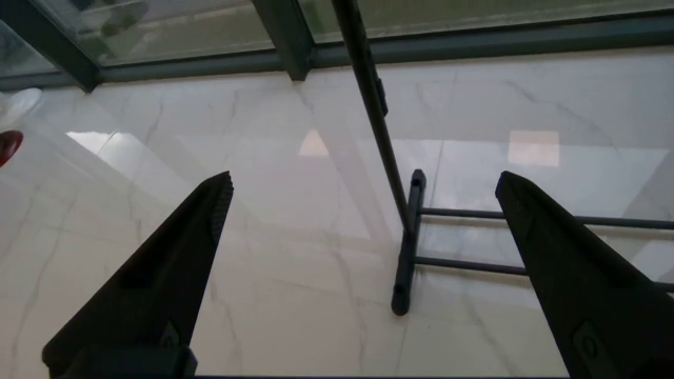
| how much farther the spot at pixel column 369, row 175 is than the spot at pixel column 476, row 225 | 0.19 m |
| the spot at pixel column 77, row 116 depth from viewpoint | 1.86 m |
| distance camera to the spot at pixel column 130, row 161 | 1.47 m |
